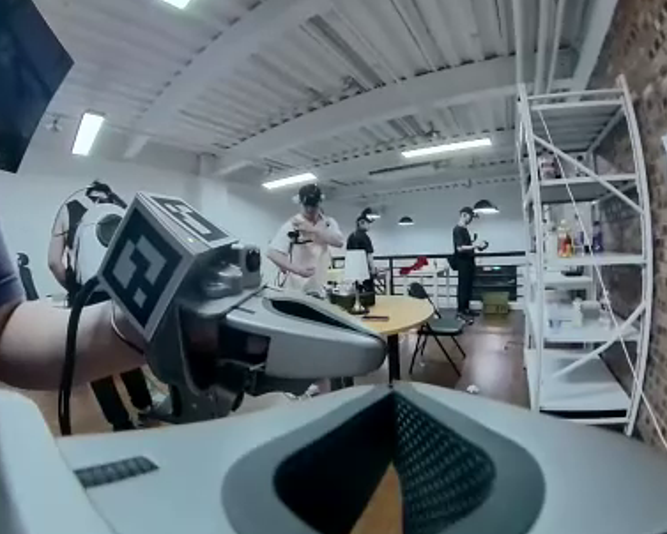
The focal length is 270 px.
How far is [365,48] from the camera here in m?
1.975

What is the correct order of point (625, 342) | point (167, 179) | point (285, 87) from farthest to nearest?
point (167, 179)
point (285, 87)
point (625, 342)

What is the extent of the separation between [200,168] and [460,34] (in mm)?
4425

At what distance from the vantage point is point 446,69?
2068mm

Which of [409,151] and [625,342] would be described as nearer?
[625,342]

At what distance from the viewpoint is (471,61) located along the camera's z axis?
1.909 meters

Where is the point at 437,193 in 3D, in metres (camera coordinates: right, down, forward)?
(1.726, -1.239, 4.095)

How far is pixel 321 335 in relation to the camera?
0.161 m

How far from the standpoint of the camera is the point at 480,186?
3764mm

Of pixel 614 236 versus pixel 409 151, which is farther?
pixel 409 151

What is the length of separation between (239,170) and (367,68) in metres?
3.212

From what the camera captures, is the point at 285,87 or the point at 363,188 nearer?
the point at 285,87

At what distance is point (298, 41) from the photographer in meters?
1.912

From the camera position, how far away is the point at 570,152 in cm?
146.8

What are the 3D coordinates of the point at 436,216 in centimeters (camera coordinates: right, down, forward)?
(169.8, -84.3, 414.0)

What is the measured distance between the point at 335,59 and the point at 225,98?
1.447 metres

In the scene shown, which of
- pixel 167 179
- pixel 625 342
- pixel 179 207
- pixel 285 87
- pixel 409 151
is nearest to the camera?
pixel 179 207

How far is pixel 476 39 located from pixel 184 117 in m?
3.563

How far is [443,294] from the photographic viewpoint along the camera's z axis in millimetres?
3757

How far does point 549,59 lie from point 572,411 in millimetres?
2489

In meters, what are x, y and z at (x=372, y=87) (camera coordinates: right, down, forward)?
(0.362, -2.026, 2.599)

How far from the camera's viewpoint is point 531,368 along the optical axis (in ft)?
4.798

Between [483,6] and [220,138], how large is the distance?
3984mm
